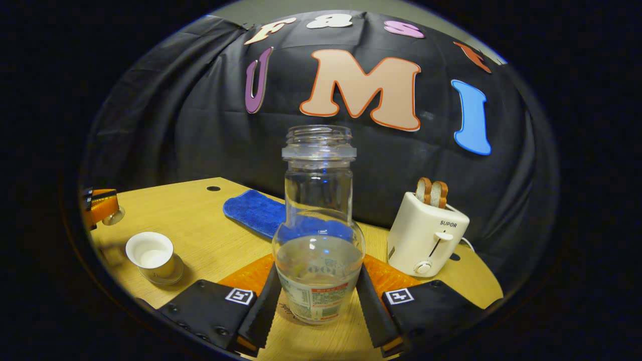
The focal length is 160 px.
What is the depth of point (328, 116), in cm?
44.8
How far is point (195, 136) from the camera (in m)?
0.665
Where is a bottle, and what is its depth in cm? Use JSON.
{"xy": [317, 241], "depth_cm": 8.8}
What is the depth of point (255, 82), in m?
0.471
